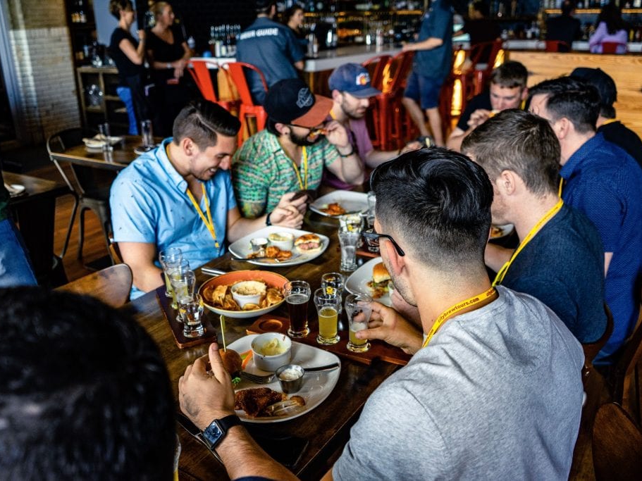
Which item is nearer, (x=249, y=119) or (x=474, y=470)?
(x=474, y=470)

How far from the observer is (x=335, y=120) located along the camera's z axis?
11.9 ft

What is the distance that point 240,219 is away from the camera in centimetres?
304

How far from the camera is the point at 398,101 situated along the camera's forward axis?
23.9 ft

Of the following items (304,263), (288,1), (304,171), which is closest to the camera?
(304,263)

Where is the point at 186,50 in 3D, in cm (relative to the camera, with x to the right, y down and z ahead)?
(-168, -237, 713)

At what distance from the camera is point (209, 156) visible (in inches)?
104

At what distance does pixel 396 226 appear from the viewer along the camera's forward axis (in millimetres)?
1406

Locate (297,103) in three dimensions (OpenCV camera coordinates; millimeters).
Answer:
(-131, -744, 3131)

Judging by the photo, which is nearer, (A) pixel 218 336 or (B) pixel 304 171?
(A) pixel 218 336

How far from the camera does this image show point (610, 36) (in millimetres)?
7462

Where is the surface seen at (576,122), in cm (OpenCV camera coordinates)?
(124, -57, 281)

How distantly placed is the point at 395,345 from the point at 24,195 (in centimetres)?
273

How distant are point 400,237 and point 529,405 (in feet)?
1.54

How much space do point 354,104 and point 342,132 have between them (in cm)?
48

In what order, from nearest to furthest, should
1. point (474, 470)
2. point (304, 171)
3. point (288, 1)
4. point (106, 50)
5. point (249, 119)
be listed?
point (474, 470) < point (304, 171) < point (249, 119) < point (106, 50) < point (288, 1)

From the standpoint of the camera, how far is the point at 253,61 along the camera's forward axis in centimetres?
590

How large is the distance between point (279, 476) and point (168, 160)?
6.00ft

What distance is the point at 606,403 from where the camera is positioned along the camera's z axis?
1.27 meters

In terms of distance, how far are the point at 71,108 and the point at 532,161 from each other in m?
8.11

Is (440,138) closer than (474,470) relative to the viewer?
No

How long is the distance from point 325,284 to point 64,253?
11.1ft

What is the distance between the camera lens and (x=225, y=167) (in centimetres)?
275
